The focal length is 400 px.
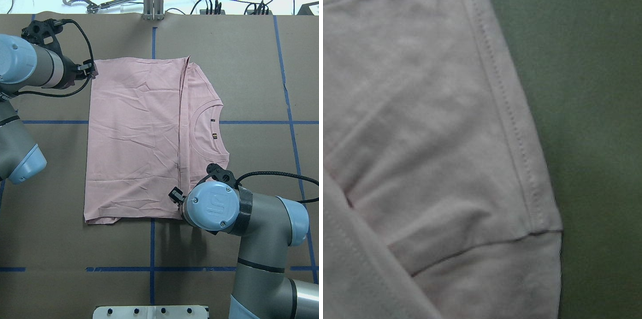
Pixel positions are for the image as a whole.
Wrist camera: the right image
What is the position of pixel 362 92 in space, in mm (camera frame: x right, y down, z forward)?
(-49, -27, 157)

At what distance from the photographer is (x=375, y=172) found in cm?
15.5

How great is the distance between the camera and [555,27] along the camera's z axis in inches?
6.25

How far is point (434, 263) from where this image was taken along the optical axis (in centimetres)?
15.2

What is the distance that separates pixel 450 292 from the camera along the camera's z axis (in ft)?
0.496

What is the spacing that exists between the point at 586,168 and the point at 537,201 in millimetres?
22

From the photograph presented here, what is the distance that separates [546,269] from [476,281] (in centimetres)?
2.6

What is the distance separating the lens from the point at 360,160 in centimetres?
15.5

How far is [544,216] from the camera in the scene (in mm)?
153

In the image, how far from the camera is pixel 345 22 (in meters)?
0.159

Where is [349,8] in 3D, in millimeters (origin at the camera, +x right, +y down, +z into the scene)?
(-56, -64, 160)

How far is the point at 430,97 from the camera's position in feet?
0.514

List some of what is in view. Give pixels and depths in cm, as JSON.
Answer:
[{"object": "sleeve hem", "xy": [526, 225], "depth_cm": 15.2}]

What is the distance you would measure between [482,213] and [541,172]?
27mm

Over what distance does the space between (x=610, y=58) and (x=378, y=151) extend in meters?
0.097
